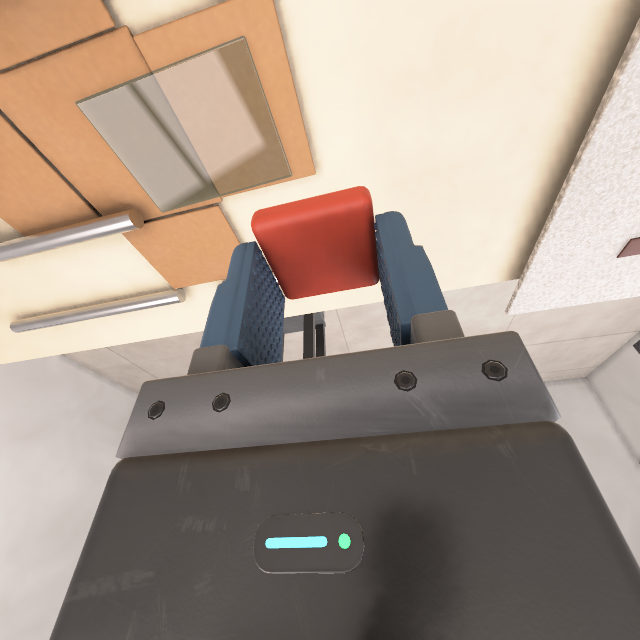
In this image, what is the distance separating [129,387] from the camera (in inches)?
92.44

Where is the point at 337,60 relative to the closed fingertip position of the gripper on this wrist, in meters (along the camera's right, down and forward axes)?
(0.010, -0.148, 0.064)

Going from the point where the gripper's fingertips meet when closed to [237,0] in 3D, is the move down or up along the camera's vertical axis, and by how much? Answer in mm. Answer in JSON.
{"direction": "up", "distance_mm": 159}

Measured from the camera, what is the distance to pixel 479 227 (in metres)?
0.303

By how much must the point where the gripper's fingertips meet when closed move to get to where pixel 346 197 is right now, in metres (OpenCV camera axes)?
(0.008, -0.019, -0.024)

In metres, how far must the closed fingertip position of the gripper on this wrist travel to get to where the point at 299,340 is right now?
1.725

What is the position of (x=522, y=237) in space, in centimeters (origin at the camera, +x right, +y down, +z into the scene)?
(22.1, -9.0, 31.5)

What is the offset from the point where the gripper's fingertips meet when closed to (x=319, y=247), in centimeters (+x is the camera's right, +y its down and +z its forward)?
(-0.2, -0.4, -1.0)

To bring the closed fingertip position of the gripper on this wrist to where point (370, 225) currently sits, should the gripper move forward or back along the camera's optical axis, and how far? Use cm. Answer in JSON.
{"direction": "back", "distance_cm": 1.8}

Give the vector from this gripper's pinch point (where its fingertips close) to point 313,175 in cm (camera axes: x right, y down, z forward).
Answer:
(-0.7, -10.2, 12.6)

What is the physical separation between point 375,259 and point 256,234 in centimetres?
5.1

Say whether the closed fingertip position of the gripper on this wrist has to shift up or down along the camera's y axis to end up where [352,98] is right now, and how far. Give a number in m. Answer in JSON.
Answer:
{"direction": "up", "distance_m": 0.136}

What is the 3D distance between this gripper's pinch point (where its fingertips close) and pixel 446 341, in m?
0.076

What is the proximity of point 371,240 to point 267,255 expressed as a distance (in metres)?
0.044

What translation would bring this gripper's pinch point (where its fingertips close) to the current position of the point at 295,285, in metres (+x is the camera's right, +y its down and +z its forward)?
(-0.013, 0.009, 0.007)

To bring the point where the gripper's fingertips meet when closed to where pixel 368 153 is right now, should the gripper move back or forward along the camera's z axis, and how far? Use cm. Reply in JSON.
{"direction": "forward", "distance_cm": 11.2}

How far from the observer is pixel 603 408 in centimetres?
224.7

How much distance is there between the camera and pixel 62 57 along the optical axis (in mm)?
186

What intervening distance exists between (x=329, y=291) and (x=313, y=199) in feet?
0.147

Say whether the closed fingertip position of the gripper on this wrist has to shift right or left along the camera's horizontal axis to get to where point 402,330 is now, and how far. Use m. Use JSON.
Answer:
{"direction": "right", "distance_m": 0.022}
